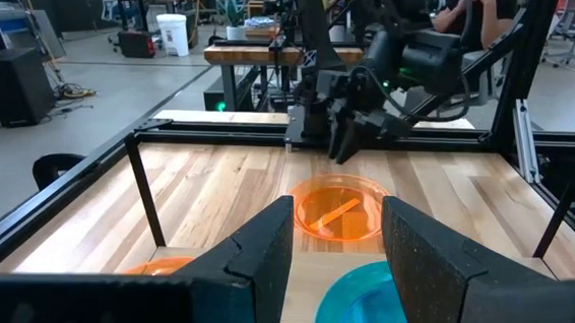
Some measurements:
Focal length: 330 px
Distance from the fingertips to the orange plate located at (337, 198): sixteen inches.
